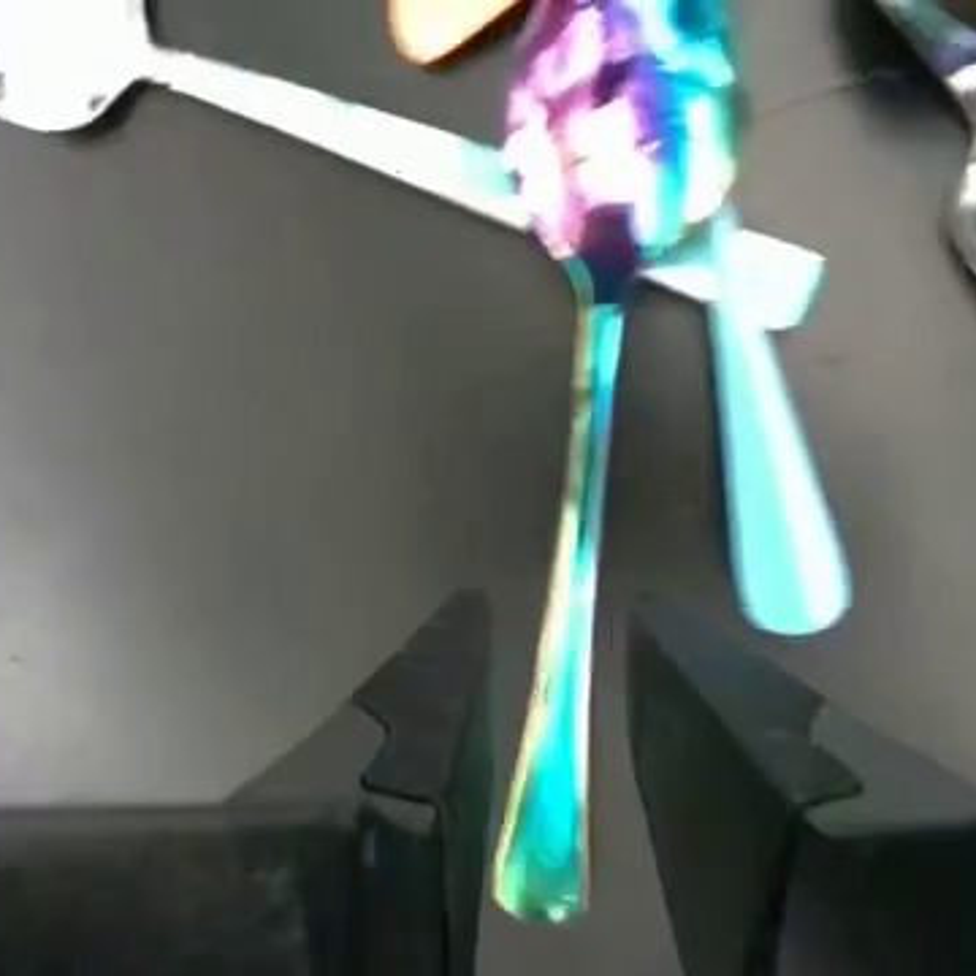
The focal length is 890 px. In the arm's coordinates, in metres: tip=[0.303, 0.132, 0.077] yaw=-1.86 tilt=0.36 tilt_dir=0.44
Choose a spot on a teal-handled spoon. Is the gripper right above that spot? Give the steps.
Teal-handled spoon: pixel (768, 516)
Going straight down, the gripper lands at: (619, 539)
Gap right in the image ≈ 0.028 m
Gap up in the image ≈ 0.007 m
Image right, in the arm's axes = (cos(yaw), sin(yaw)) = (cos(-1.86), sin(-1.86)) = (-0.285, -0.958)
Image up, in the arm's axes = (-sin(yaw), cos(yaw)) = (0.958, -0.285)
Move = gap right * image right + gap up * image up = 0.028 * (-0.285, -0.958) + 0.007 * (0.958, -0.285) = (-0.001, -0.029) m
New position = tip + move = (0.303, 0.132) + (-0.001, -0.029) = (0.302, 0.103) m
Length of the move = sqrt((-0.001)^2 + (-0.029)^2) = 0.029 m
Lined up (within 0.02 m)? 0.029 >= 0.02, so no
